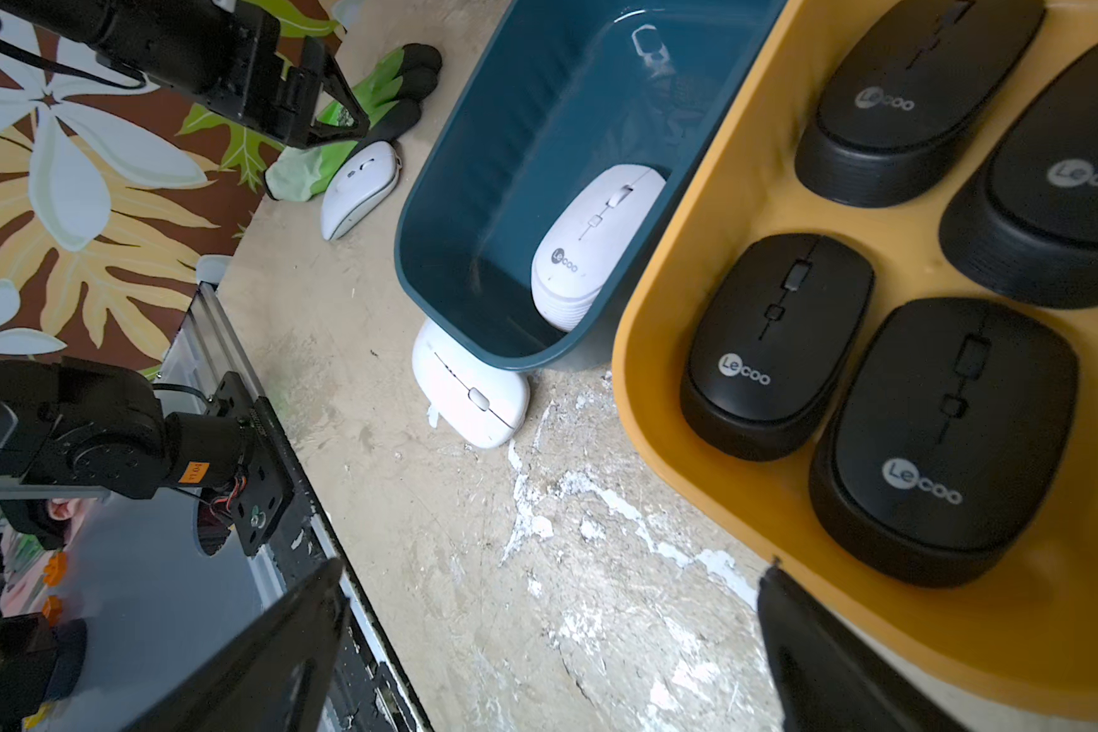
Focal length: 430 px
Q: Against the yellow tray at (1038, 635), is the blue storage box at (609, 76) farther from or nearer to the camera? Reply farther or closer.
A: farther
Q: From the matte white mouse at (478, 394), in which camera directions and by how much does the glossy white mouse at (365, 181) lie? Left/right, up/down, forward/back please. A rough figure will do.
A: left by 12 centimetres, then up by 17 centimetres, then forward by 13 centimetres
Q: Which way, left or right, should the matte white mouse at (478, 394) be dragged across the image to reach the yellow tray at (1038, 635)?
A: right
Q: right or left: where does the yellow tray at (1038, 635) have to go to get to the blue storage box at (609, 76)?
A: left
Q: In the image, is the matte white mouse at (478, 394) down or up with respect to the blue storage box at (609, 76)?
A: down
